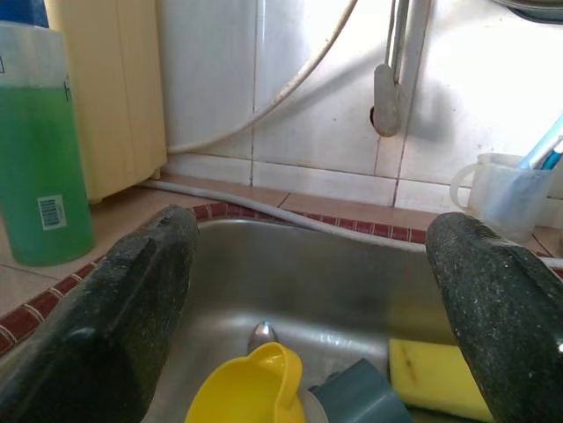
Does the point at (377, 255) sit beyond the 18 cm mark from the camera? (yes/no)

yes

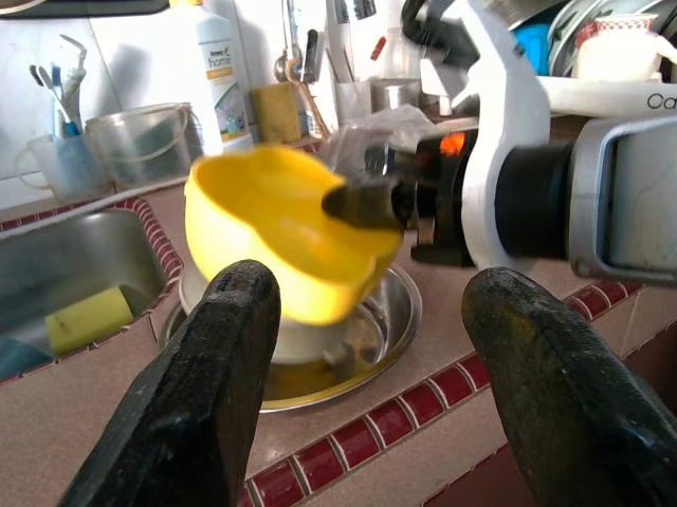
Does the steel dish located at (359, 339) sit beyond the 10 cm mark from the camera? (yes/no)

yes

